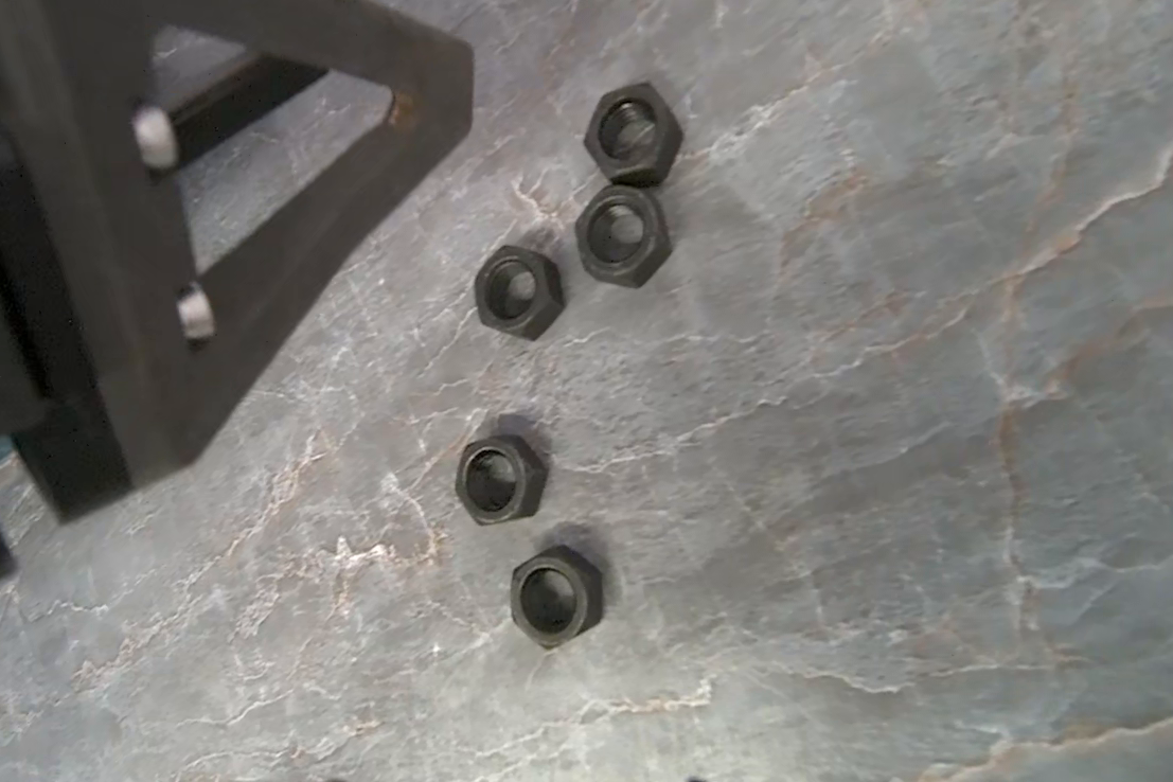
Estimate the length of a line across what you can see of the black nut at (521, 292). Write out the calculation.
True size ≈ 2.4 cm
Edge pixels: (476, 277), (563, 306)
Apparent size = √((563 − 476)² + (306 − 277)²) = 92 px
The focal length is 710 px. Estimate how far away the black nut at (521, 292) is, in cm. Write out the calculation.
Depth = focal length × true size / apparent size = 710 × 2.4 / 92 = 18.5 cm
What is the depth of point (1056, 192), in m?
0.143
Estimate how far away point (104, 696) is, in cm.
25.5
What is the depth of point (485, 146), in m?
0.200
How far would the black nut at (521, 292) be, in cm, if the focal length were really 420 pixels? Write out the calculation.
Depth = focal length × true size / apparent size = 420 × 2.4 / 92 = 11.0 cm
